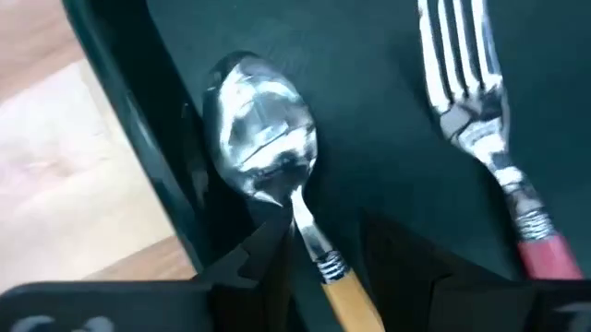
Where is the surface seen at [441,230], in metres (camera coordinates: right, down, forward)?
(0.058, 0.025, 0.121)

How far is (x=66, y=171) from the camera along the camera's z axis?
0.136 m

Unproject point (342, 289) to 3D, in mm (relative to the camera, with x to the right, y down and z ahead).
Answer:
(17, 45, 112)

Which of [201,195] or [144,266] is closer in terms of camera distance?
[201,195]

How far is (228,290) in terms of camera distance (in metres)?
0.040

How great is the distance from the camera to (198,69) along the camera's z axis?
12.6 centimetres

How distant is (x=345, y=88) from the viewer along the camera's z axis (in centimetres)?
12.1

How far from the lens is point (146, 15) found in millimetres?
125

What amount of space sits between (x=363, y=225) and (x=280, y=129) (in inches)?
1.79

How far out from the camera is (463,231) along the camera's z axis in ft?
0.393

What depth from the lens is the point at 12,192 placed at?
0.139m

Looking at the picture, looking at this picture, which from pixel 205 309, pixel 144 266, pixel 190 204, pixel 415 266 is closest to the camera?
pixel 205 309

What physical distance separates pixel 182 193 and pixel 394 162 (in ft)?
0.269

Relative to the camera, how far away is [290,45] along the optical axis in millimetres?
123

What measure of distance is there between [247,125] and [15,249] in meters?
0.130

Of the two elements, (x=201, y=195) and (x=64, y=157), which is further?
(x=64, y=157)

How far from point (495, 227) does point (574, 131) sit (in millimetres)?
47

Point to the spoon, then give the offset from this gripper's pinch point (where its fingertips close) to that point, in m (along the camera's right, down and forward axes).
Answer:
(277, 176), offset (-0.018, -0.016, 0.004)
